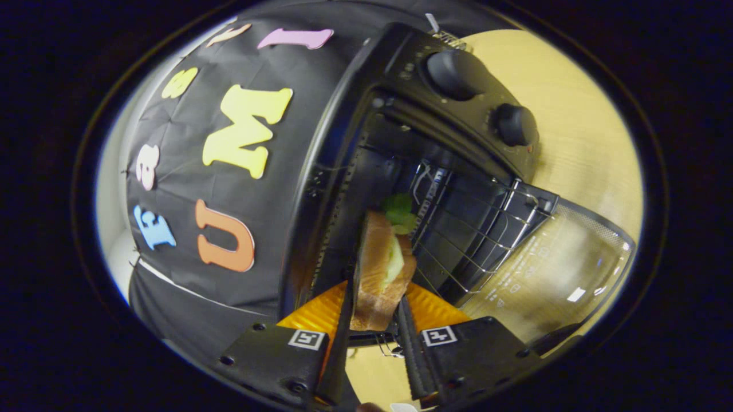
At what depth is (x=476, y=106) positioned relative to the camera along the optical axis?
94 millimetres

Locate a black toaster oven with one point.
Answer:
(401, 142)

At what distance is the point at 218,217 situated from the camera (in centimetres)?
50.4

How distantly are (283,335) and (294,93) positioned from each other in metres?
0.604

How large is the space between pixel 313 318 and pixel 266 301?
0.831 meters

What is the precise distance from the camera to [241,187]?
0.493 m

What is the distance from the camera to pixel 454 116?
9.6 cm

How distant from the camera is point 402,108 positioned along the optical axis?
0.302 feet

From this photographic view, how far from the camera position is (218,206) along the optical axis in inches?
19.36

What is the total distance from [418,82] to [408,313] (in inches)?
5.91

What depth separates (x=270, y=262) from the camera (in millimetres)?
606

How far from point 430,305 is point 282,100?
61.2 centimetres

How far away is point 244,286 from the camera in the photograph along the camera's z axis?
62.5 cm

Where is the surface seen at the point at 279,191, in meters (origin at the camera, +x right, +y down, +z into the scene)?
(-0.279, -0.077, 0.523)

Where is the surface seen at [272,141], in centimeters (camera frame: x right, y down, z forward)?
(-28.6, -24.2, 45.1)

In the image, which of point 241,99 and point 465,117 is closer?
point 465,117

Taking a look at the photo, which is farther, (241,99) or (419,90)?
(241,99)

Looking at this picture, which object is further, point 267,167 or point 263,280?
point 263,280
